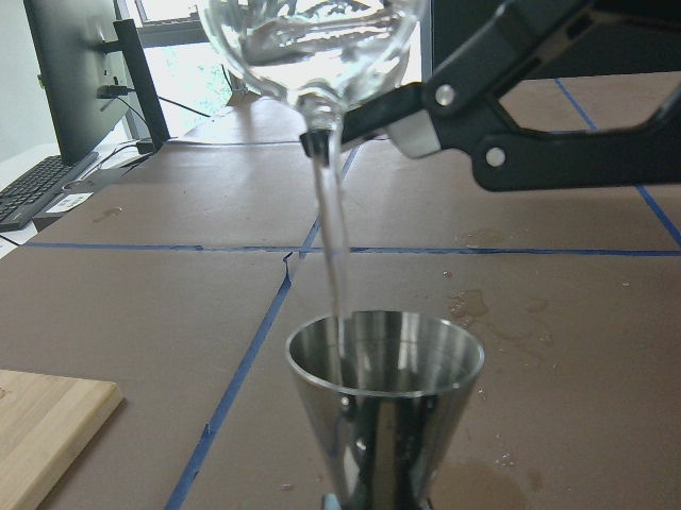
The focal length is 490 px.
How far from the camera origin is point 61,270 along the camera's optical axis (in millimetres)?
594

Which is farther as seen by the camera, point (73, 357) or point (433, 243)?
point (433, 243)

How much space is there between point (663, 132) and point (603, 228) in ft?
1.559

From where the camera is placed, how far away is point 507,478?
0.303 meters

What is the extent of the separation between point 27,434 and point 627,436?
0.409 meters

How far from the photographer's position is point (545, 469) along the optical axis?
30.6 cm

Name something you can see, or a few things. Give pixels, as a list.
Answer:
- thin water stream (333, 243)

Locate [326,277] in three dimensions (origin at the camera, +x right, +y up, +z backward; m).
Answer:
(-0.016, -0.021, -0.520)

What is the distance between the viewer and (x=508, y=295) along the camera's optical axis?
460 mm

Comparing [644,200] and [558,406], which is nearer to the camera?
[558,406]

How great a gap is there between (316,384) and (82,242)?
1.933 ft

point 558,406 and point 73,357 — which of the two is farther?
point 73,357

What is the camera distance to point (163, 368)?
424 mm

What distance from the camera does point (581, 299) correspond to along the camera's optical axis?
0.445m

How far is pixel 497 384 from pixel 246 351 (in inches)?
8.24

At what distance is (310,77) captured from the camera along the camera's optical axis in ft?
0.421

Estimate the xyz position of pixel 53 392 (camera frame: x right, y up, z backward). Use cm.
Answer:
(-22.4, -10.5, -38.4)

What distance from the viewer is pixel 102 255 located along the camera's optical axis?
61.6 cm
